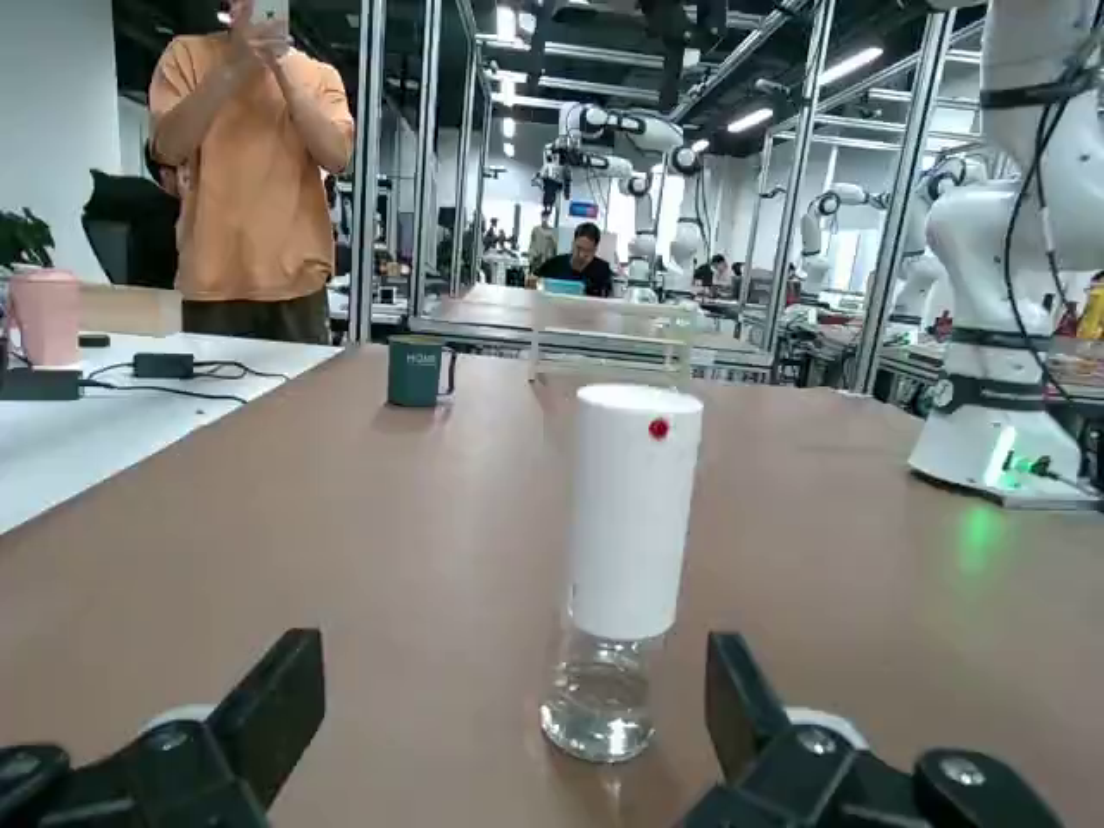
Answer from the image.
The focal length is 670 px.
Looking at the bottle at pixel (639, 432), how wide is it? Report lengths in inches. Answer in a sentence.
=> Side to side, the width of the bottle at pixel (639, 432) is about 2.1 in.
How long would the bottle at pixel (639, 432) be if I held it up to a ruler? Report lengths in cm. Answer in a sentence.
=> Measured end to end, the bottle at pixel (639, 432) is approximately 19.0 cm.
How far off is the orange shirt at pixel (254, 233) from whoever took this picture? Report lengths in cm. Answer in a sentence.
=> The distance from the camera to the orange shirt at pixel (254, 233) is 162.5 cm.
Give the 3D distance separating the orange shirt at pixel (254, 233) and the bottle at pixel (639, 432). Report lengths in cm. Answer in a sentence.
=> The orange shirt at pixel (254, 233) and the bottle at pixel (639, 432) are 161.0 cm apart.
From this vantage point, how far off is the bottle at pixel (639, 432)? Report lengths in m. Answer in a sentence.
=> The range from the camera to the bottle at pixel (639, 432) is 0.291 m.
